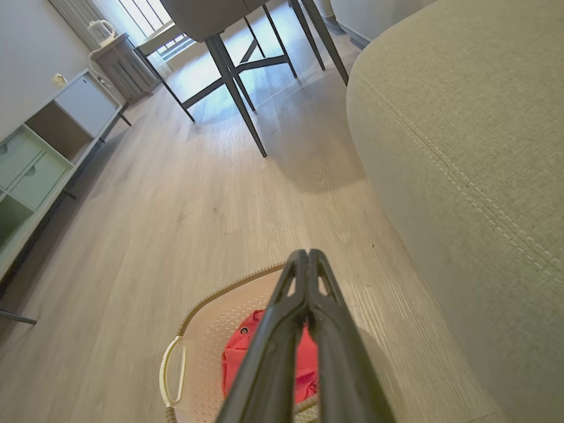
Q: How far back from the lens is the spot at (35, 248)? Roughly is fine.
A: The spot at (35, 248) sits about 169 centimetres away.
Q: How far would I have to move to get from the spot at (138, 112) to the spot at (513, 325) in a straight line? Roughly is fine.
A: Best guess: 321 centimetres.
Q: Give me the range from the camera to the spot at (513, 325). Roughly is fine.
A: About 19 centimetres from the camera.
